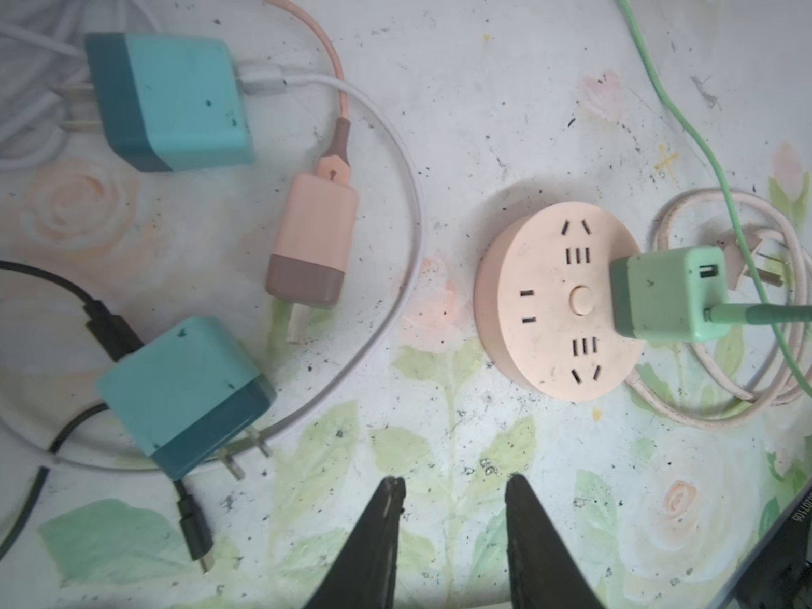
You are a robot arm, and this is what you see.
<question>tcp to the round pink socket hub at (552,301) along the approach axis, how far
No need to be exact.</question>
<answer>Approximately 100 millimeters</answer>
<question>Determine the lateral and vertical displacement of the end effector required to align it with the round pink socket hub at (552,301) in the gripper's frame. No need to be exact.</question>
<answer>Right 52 millimeters, then up 6 millimeters</answer>
